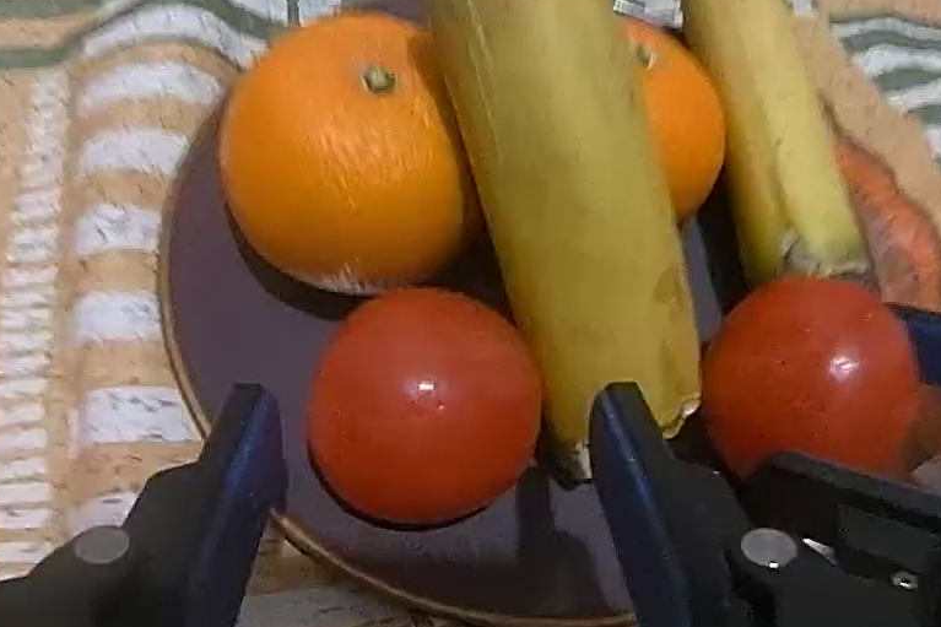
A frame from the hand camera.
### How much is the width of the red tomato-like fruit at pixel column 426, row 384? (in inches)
That'd be about 1.7 inches.

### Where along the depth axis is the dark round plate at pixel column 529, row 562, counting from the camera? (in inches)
I'd say 5.7 inches.

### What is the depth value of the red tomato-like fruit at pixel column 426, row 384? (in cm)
Around 13.4 centimetres.

